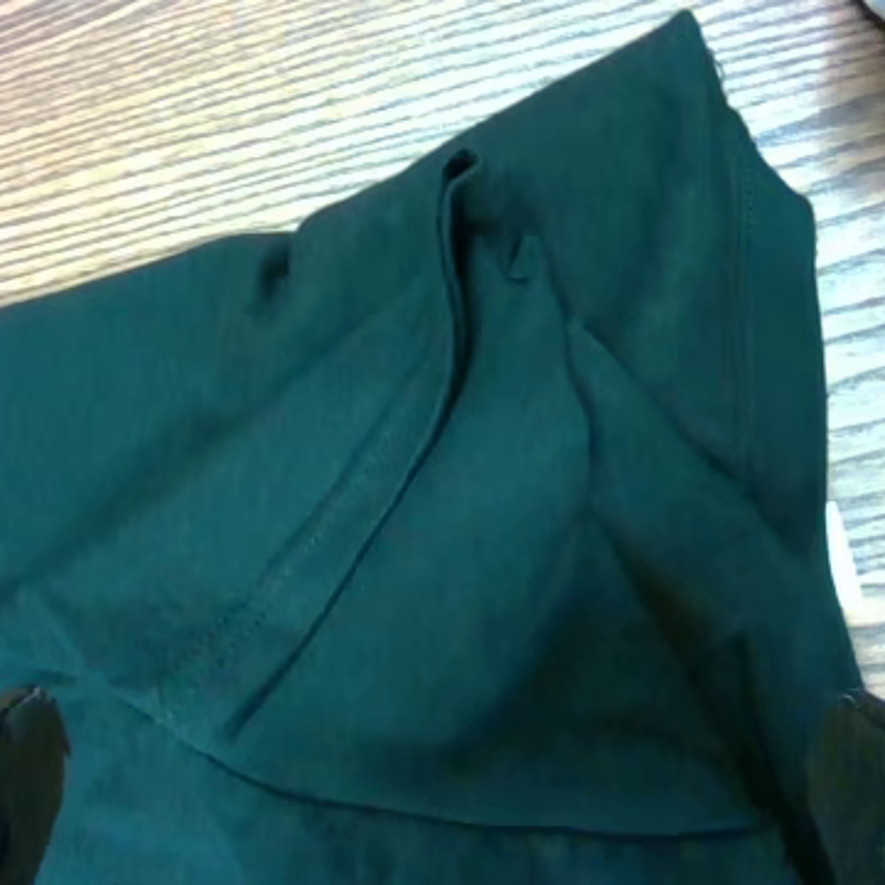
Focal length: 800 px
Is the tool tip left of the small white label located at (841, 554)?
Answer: Yep.
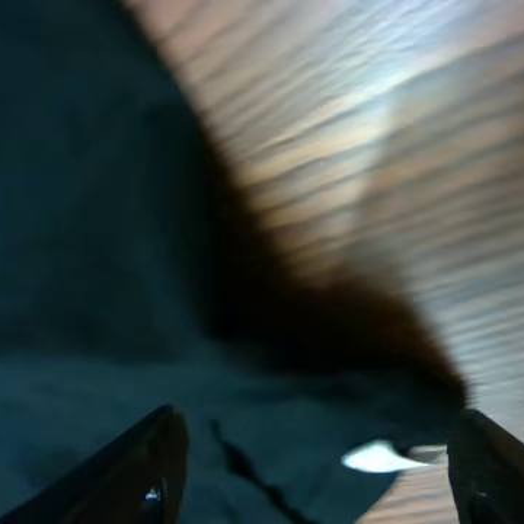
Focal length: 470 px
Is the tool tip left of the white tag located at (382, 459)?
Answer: Yep.
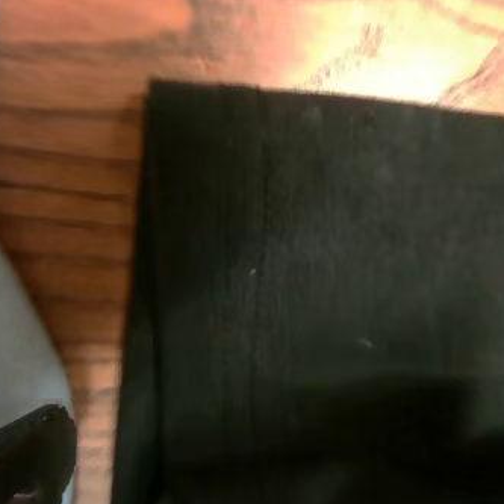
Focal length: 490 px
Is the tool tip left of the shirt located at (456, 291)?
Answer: Yep.
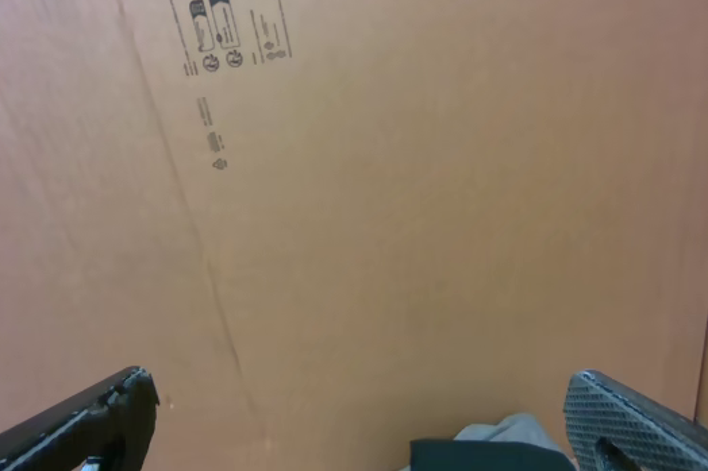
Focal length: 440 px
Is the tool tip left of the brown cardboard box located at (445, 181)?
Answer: Yep.
